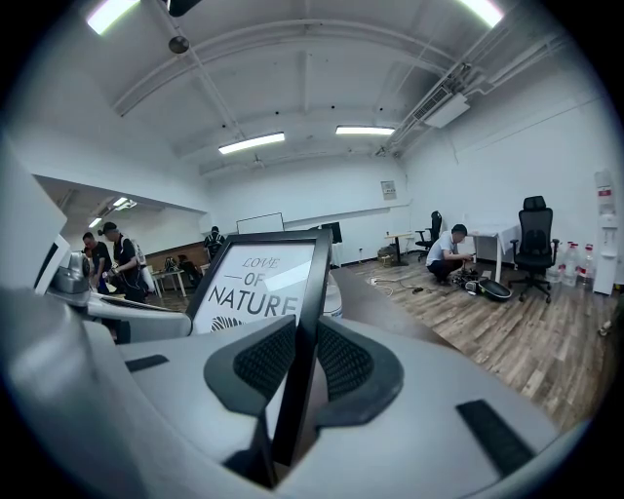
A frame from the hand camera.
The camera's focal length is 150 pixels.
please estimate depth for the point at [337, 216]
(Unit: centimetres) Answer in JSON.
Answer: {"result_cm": 381.5}
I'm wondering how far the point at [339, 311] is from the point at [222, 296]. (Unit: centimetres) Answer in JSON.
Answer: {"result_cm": 24.5}
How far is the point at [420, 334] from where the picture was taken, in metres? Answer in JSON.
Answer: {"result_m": 0.289}
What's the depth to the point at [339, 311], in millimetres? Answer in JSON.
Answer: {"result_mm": 302}
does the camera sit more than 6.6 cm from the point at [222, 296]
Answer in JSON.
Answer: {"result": true}
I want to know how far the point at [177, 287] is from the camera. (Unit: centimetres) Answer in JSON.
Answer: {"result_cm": 329.2}
